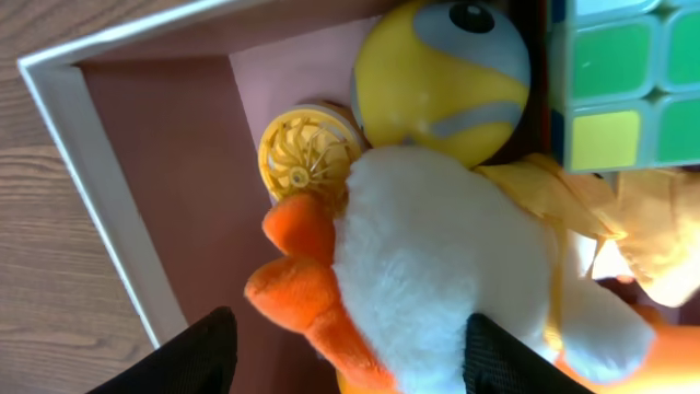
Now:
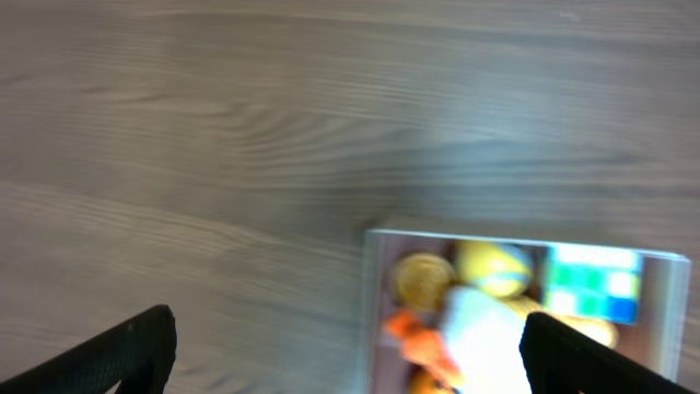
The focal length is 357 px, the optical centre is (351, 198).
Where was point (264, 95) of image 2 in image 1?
out of view
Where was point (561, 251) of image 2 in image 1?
out of view
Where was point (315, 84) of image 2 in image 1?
out of view
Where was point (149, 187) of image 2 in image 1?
out of view
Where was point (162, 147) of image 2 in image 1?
out of view
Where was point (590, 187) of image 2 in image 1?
out of view
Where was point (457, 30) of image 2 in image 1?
out of view
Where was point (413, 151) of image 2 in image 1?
out of view
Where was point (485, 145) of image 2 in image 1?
out of view
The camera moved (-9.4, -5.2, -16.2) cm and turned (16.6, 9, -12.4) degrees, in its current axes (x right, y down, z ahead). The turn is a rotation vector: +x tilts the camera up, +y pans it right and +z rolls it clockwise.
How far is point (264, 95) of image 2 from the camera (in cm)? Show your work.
In image 1: out of view, so can't triangulate
Depth by eye ≈ 34.6 cm
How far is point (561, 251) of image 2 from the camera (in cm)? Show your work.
In image 1: out of view, so can't triangulate
Depth by eye ≈ 25.5 cm
